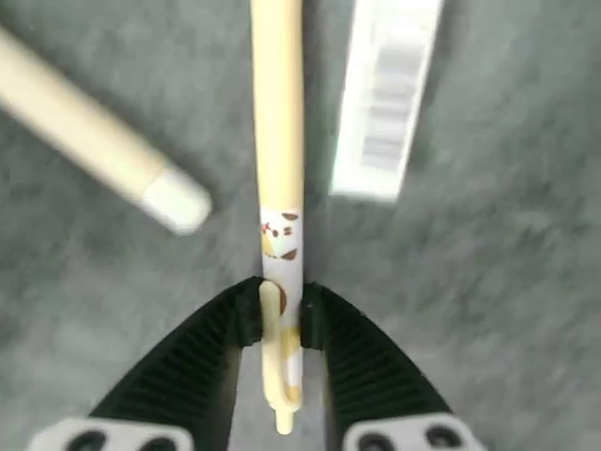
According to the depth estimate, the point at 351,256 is 12 centimetres from the camera.
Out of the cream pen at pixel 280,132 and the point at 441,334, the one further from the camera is the point at 441,334.
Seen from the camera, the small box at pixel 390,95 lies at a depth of 9 centimetres.
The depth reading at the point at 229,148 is 11 centimetres.
